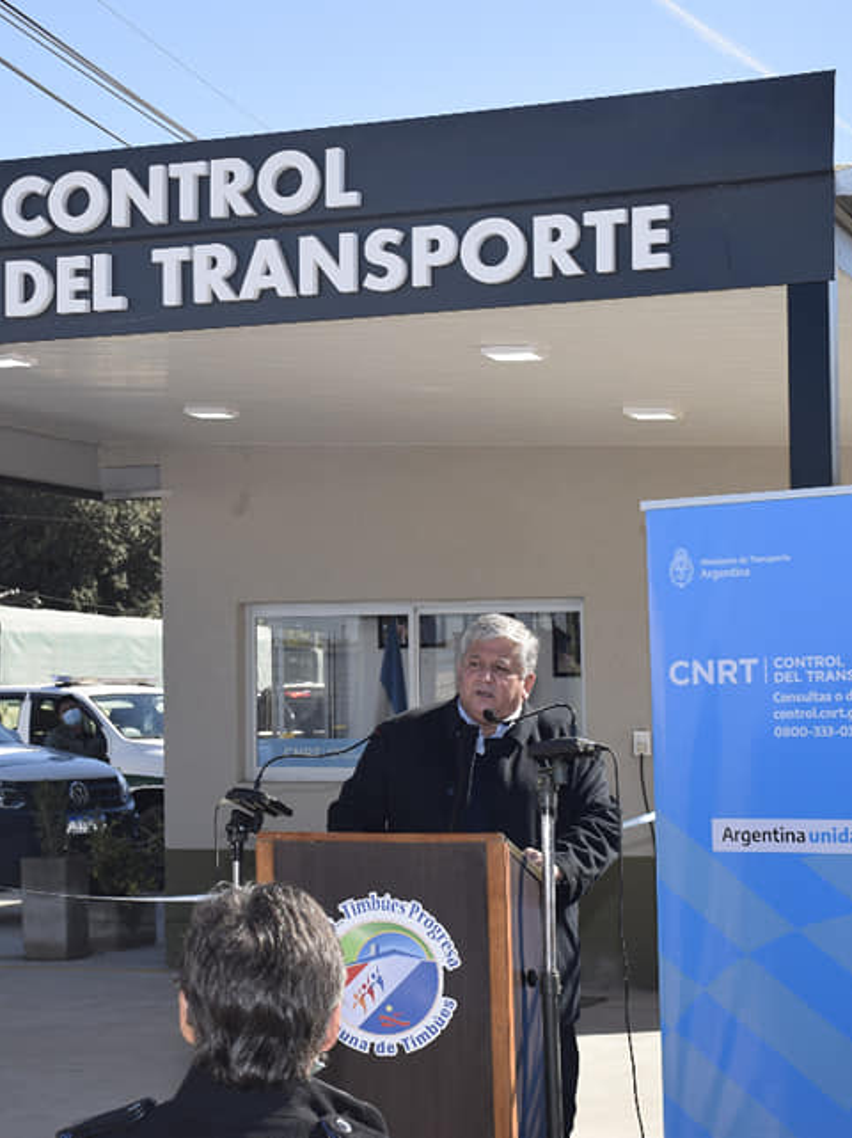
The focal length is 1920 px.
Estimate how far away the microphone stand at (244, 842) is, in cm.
627.7
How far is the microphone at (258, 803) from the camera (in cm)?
625.0
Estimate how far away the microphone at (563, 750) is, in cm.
543.8
